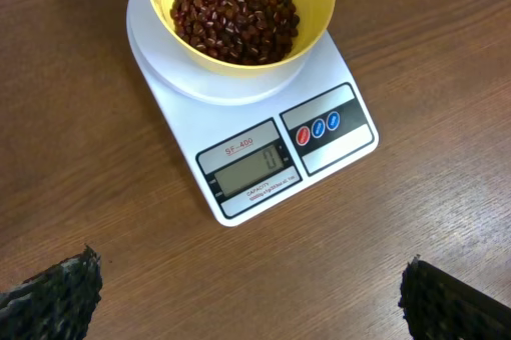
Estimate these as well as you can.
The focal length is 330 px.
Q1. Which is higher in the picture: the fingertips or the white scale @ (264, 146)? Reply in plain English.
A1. In the picture, the white scale @ (264, 146) appears higher than the fingertips.

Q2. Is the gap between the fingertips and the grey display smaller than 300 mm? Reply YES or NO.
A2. YES

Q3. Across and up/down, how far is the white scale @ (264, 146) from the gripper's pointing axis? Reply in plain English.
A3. The sideways and vertical offset from the gripper's axis to the white scale @ (264, 146) is 6 mm to the right and 30 mm down.

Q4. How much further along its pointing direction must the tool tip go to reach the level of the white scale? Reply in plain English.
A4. The forward distance from the fingertips along the tool axis to the white scale is 162 mm.

